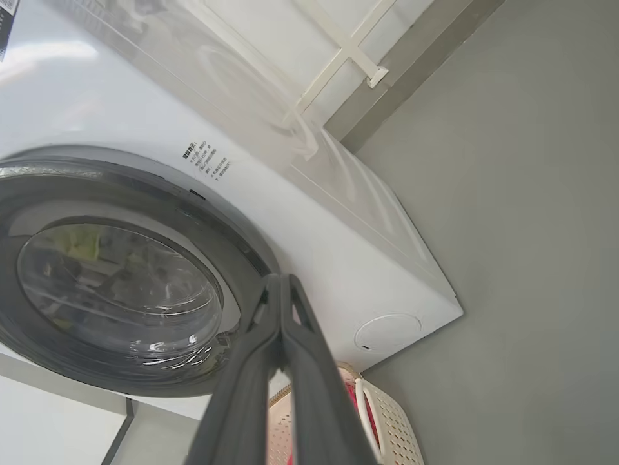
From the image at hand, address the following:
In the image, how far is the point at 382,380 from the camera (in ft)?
1.77

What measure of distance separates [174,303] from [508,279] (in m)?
0.49

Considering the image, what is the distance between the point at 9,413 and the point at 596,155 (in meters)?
2.00

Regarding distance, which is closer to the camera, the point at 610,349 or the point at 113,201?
the point at 113,201

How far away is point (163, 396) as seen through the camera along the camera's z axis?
0.52 meters

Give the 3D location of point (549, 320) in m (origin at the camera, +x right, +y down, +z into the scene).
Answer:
(0.289, 0.107, 0.411)

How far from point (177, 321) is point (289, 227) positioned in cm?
28.0

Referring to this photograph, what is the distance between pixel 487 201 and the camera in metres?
0.58

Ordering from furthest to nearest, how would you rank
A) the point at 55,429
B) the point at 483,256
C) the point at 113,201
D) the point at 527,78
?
the point at 55,429 → the point at 527,78 → the point at 483,256 → the point at 113,201

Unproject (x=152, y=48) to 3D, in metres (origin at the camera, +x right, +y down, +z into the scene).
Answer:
(-0.161, -0.191, 0.304)

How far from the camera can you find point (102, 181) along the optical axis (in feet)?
0.90

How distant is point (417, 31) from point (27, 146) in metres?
1.10

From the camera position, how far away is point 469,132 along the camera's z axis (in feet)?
2.35

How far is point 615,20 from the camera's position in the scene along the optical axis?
565mm

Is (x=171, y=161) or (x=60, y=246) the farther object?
(x=60, y=246)

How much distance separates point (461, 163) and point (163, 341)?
0.67 m

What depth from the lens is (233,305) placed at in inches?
15.97

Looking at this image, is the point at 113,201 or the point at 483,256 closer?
the point at 113,201

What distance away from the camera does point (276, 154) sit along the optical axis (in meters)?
0.37

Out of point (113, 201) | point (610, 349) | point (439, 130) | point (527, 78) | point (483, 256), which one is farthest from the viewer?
point (439, 130)

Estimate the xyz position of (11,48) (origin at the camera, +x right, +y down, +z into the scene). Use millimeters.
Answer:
(-261, -163, 237)

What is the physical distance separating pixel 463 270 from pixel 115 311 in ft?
1.86

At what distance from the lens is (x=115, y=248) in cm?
39.5
